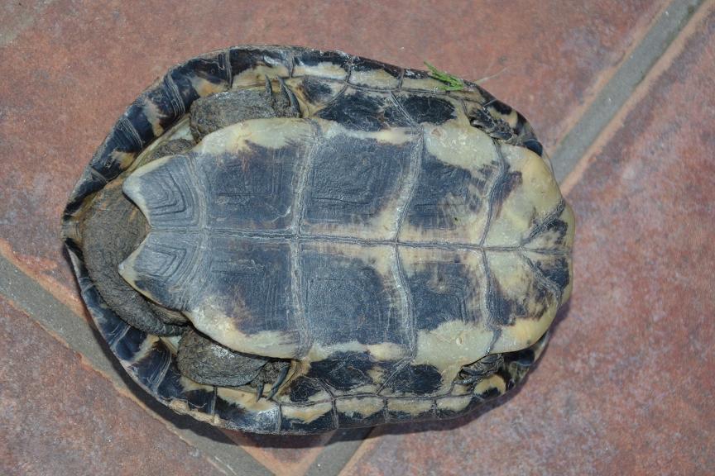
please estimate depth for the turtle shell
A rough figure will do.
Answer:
~384 mm
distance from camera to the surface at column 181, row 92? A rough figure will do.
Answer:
~421 mm
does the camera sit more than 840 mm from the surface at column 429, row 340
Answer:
no
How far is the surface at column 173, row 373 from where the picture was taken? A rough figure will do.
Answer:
~421 mm
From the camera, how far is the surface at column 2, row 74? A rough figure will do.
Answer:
~456 mm
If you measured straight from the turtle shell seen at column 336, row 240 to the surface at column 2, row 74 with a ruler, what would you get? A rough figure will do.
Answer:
~160 mm
